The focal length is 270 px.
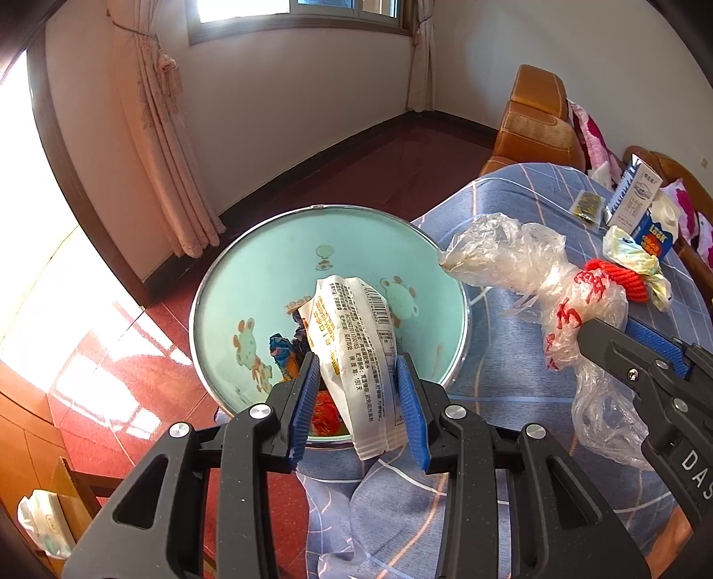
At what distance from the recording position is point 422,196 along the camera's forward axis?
1.399m

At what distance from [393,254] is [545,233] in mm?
180

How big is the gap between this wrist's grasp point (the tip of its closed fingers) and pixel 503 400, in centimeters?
12.3

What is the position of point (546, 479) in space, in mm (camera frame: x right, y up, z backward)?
(47, -46, -44)

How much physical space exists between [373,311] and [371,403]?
0.046 metres

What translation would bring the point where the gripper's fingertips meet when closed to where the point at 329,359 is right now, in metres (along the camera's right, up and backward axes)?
(-0.011, 0.006, 0.014)

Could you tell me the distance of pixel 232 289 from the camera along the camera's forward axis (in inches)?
9.55

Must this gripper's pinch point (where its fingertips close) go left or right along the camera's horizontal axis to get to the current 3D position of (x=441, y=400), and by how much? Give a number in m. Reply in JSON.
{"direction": "right", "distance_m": 0.029}

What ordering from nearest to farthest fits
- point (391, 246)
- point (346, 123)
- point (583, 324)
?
point (583, 324) < point (391, 246) < point (346, 123)

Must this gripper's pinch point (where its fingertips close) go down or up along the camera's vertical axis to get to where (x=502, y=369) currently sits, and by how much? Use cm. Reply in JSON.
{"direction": "down", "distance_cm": 2.2}

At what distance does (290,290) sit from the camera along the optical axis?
0.328 meters

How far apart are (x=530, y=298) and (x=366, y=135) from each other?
1973mm

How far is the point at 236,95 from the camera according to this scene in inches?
31.72

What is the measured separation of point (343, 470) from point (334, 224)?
309 mm

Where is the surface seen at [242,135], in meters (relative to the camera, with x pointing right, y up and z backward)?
(-0.482, 0.663, -0.953)

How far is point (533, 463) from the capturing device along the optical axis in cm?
5.1

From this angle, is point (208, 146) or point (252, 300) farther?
point (208, 146)

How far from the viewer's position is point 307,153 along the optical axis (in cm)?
136.9

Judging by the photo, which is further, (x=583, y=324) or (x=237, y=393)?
(x=237, y=393)

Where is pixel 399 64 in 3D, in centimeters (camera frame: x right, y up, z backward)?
(34.0, 179.0, -159.0)

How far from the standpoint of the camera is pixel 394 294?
1.068 feet

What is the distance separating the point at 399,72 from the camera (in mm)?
1648

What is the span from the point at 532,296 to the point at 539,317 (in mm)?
11

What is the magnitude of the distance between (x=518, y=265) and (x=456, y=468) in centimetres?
9.8

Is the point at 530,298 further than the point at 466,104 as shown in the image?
No

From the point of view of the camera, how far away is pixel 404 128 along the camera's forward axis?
6.820 ft

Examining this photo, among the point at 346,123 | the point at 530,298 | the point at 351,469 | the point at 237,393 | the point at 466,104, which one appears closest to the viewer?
the point at 530,298
